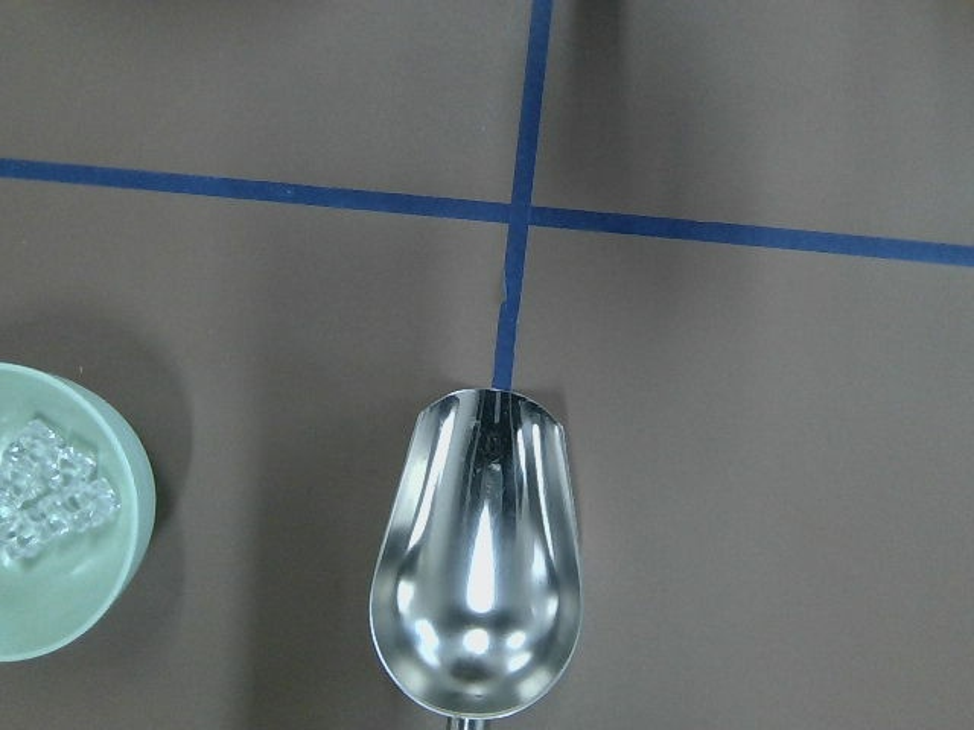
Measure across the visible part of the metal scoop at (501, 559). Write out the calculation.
Actual span ≈ 9.8 cm
Opposite edges: (378, 559), (579, 559)
Span in the image = 579 - 378 = 201 px
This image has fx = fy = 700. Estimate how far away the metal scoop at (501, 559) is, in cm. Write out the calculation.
Distance from the camera = focal length · actual span / span in the image = 700 · 9.8 / 201 = 34.1 cm
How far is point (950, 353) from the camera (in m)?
0.350
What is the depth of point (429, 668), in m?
0.336
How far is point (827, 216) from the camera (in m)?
0.351
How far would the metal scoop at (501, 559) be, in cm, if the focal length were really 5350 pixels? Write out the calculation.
Distance from the camera = focal length · actual span / span in the image = 5350 · 9.8 / 201 = 260.8 cm
